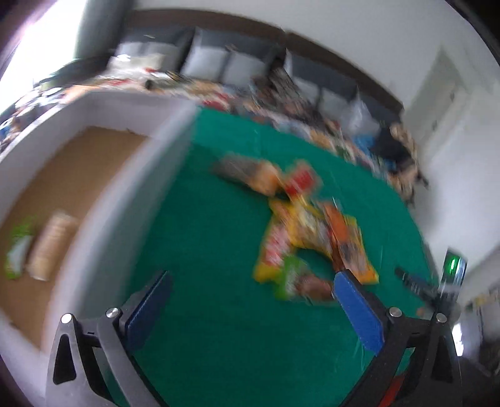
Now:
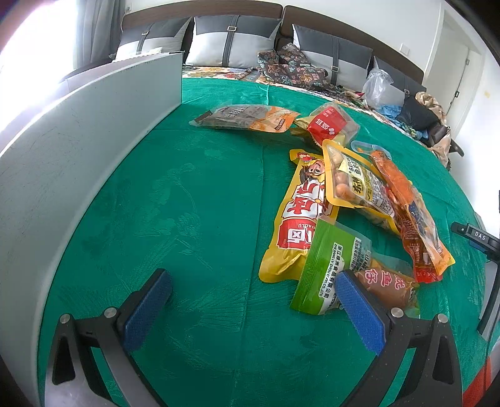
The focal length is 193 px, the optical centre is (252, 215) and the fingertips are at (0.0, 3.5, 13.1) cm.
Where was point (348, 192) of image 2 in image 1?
[303, 237]
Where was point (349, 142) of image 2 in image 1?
[311, 199]
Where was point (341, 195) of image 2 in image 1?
[299, 240]
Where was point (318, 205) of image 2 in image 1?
[285, 243]
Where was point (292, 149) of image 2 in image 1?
[271, 200]
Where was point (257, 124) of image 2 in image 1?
[250, 180]
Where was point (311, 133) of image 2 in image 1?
[286, 189]
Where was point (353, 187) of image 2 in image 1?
[307, 235]
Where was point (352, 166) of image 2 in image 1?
[309, 219]
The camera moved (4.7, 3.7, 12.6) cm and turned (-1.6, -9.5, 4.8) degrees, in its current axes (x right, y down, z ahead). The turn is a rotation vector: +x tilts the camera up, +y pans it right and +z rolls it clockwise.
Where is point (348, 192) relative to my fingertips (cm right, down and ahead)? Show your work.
Match in image 1: (303, 237)
Lens distortion: too large to triangulate
Estimated depth ≈ 14.3 cm
Right of the camera ≈ 7.9 cm
Down from the camera ≈ -1.9 cm
Offset = (right, down, depth) - fingertips = (7.9, -1.9, 14.3) - (0.0, 3.5, 13.1) = (7.9, -5.4, 1.2) cm
Would closing now pinch that exact spot? no
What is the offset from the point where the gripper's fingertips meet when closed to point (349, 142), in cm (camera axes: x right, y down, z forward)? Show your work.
Match in image 1: (311, 199)
Lens distortion: too large to triangulate
Estimated depth ≈ 20.3 cm
Right of the camera ≈ 11.9 cm
Down from the camera ≈ -8.9 cm
Offset = (right, down, depth) - fingertips = (11.9, -8.9, 20.3) - (0.0, 3.5, 13.1) = (11.9, -12.4, 7.2) cm
Would closing now pinch that exact spot? no
